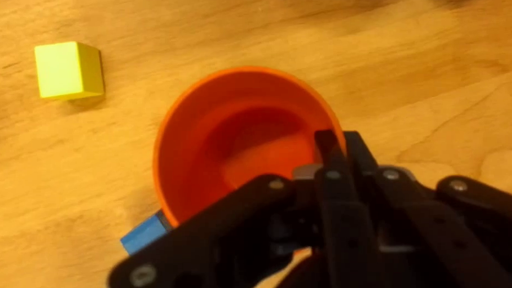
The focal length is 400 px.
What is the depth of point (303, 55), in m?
0.303
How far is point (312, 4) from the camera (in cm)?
30.5
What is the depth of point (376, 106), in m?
0.304
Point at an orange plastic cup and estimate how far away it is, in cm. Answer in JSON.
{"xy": [240, 124], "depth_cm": 21.1}
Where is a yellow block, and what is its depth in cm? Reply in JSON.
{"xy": [69, 71], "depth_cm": 26.4}
